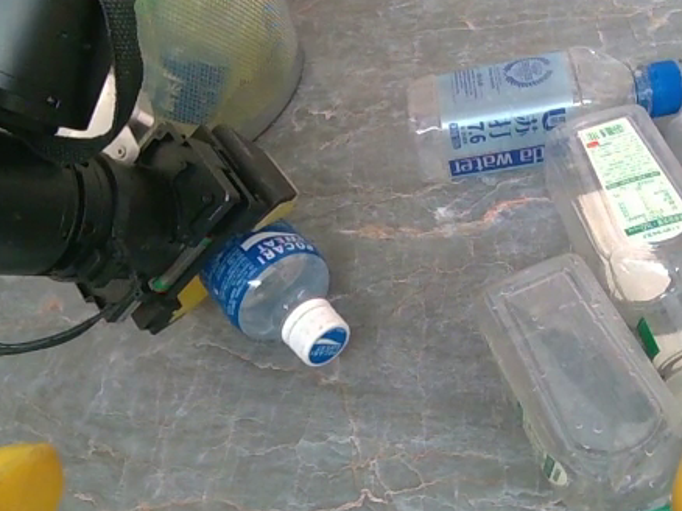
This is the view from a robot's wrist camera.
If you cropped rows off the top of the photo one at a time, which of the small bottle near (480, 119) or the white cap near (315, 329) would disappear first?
The small bottle
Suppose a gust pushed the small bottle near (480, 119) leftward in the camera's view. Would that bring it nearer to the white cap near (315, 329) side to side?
Yes
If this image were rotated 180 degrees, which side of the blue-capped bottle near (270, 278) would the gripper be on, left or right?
Left
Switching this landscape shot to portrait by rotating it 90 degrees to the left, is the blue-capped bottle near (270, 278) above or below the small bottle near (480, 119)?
Below
